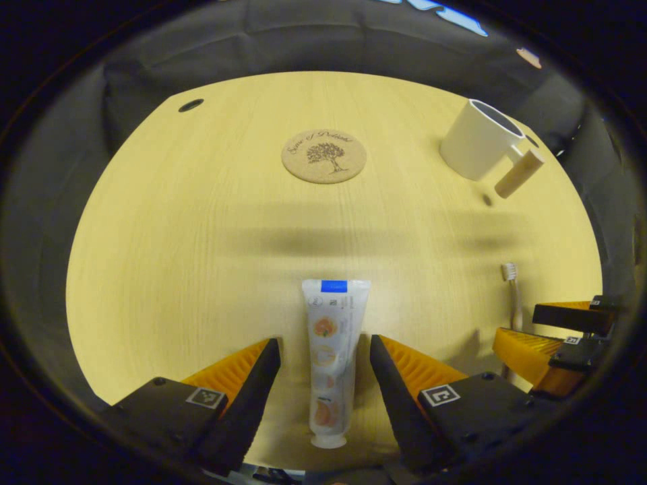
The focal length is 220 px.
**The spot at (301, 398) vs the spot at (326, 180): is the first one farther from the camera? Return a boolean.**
false

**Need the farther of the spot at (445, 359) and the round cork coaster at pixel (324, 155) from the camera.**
round cork coaster at pixel (324, 155)

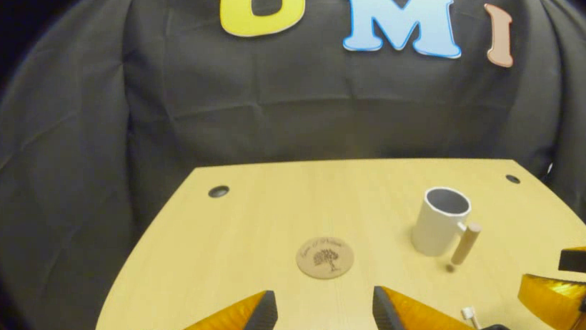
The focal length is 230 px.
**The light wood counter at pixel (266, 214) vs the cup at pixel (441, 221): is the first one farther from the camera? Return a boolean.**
true

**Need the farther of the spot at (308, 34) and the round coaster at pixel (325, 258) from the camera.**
spot at (308, 34)

